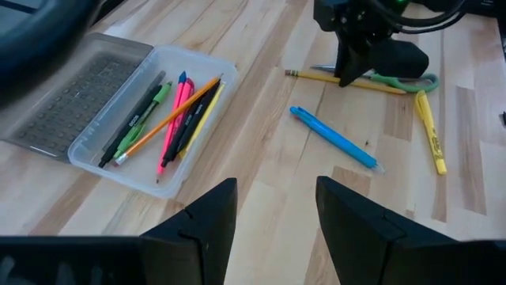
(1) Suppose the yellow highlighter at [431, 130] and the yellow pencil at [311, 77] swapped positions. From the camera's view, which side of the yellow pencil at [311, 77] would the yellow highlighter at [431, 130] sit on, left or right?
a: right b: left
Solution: b
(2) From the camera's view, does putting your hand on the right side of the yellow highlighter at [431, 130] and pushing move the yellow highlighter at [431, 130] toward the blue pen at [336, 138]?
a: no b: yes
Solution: b
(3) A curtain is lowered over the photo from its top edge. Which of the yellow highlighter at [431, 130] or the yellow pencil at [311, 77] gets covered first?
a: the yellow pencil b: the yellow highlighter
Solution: a
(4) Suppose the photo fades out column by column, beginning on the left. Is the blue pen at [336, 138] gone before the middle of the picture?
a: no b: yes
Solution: a
